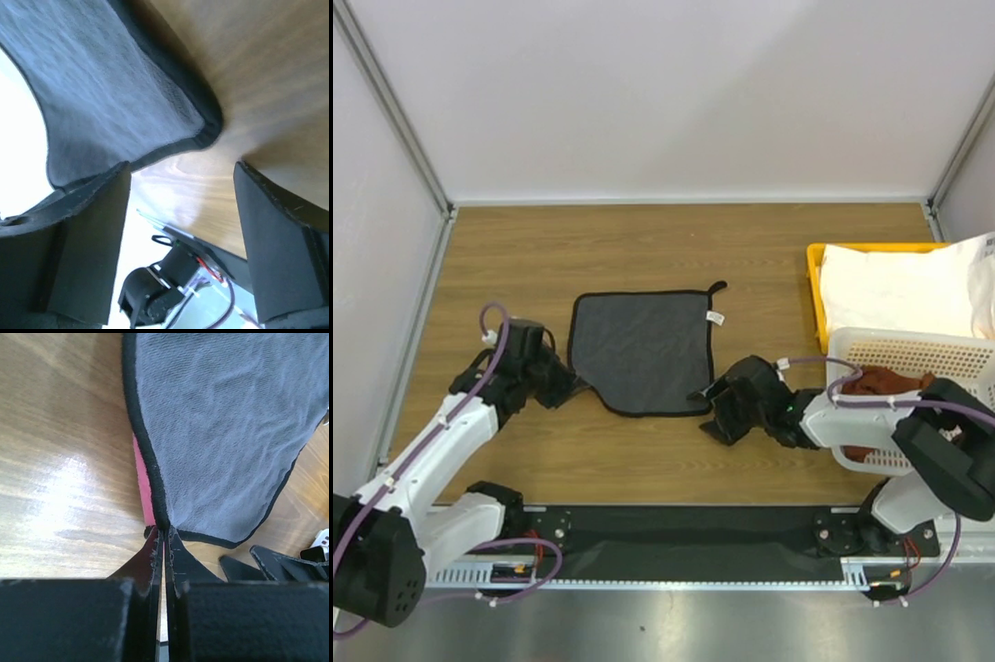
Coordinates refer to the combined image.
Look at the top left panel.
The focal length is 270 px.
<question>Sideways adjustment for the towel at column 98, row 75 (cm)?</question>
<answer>5.6 centimetres left.</answer>
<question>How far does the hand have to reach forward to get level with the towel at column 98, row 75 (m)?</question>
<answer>0.081 metres.</answer>
